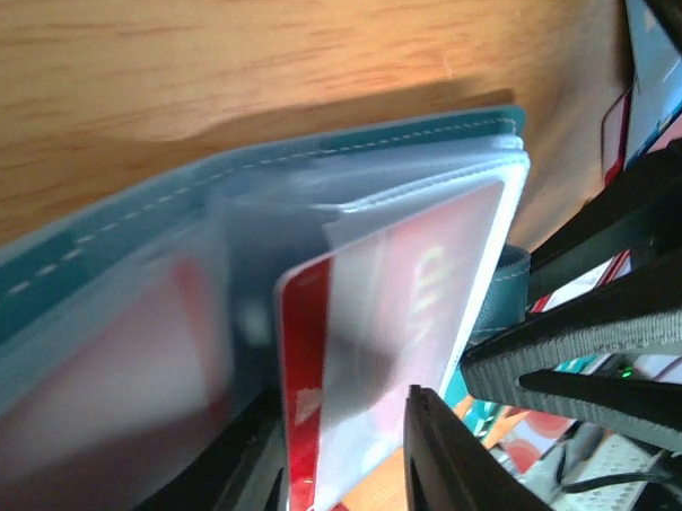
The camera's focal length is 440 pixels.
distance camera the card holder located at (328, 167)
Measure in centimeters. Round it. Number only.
7
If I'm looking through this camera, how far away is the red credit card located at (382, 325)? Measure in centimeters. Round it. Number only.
8
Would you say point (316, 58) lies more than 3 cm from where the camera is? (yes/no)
yes
